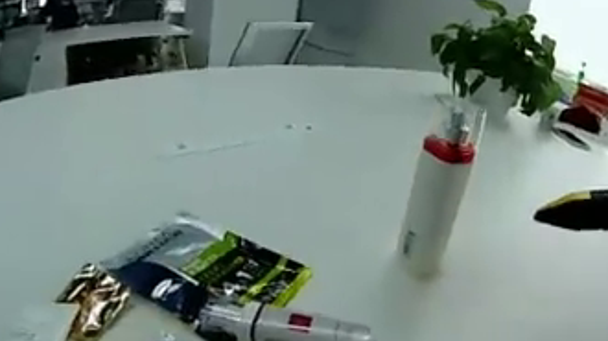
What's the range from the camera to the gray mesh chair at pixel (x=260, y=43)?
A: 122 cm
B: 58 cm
A
